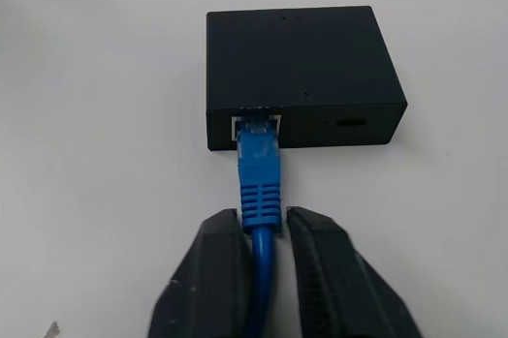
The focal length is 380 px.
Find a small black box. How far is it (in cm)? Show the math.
Location: (313, 68)
Opposite edges: (207, 81), (395, 74)
Size in pixels = sqrt((395 - 207)^2 + (81 - 74)^2) = 188 px
Real size: about 5.8 cm
Depth = focal length * real size / size in pixels = 380 * 5.8 / 188 = 11.7 cm
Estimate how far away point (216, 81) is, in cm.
11.5
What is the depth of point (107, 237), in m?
0.114
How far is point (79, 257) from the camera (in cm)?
11.1
